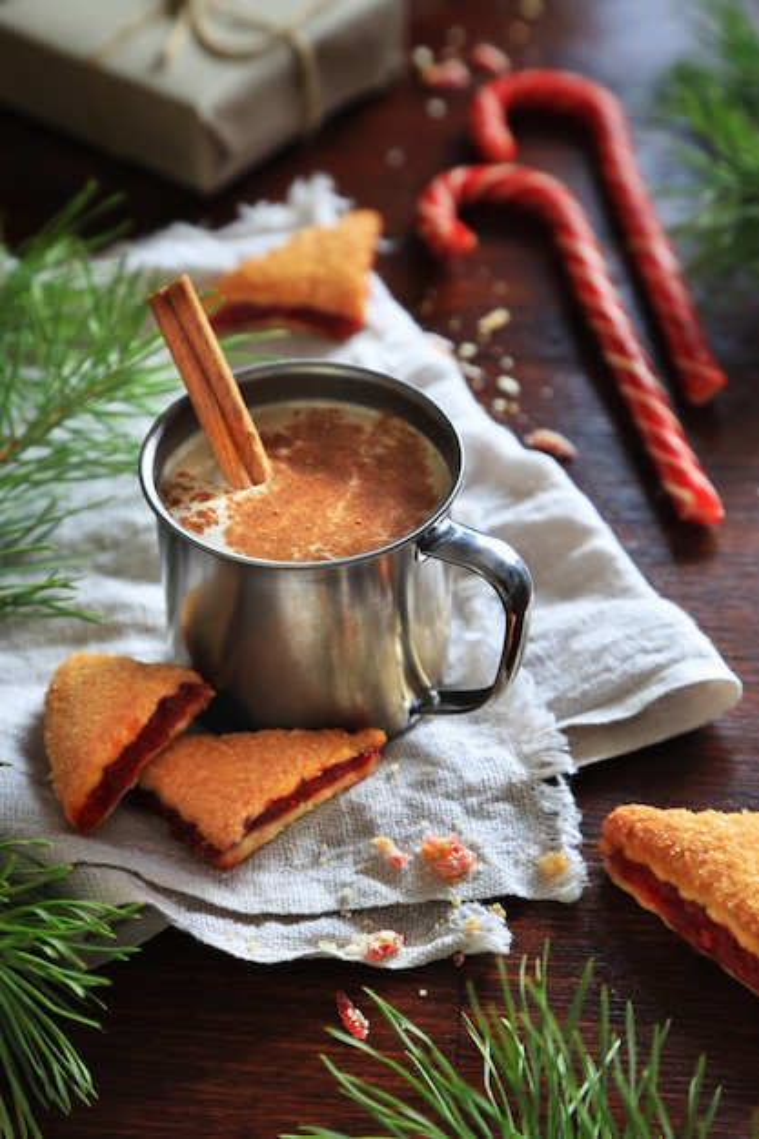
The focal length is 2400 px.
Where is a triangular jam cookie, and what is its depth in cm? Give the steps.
Pixel: (252, 783)
Endpoints: (151, 808), (381, 748)
Apparent span = √((381 − 151)² + (808 − 748)²) = 238 px
Actual span ≈ 5.7 cm
Distance from the camera = focal length × actual span / apparent span = 2400 × 5.7 / 238 = 57.5 cm
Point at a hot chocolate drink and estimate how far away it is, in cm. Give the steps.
Pixel: (312, 484)
Endpoints: (166, 503), (446, 470)
Apparent span = √((446 − 166)² + (503 − 470)²) = 282 px
Actual span ≈ 7.0 cm
Distance from the camera = focal length × actual span / apparent span = 2400 × 7.0 / 282 = 59.6 cm
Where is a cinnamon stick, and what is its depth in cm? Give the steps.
Pixel: (210, 384)
Endpoints: (168, 284), (252, 484)
Apparent span = √((252 − 168)² + (484 − 284)²) = 217 px
Actual span ≈ 5.4 cm
Distance from the camera = focal length × actual span / apparent span = 2400 × 5.4 / 217 = 59.7 cm
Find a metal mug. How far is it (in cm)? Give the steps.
Pixel: (339, 601)
Endpoints: (157, 423), (470, 710)
Apparent span = √((470 − 157)² + (710 − 423)²) = 425 px
Actual span ≈ 10.3 cm
Distance from the camera = focal length × actual span / apparent span = 2400 × 10.3 / 425 = 58.2 cm
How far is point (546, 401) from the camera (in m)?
0.712
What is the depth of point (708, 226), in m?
0.759
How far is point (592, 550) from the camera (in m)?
0.643
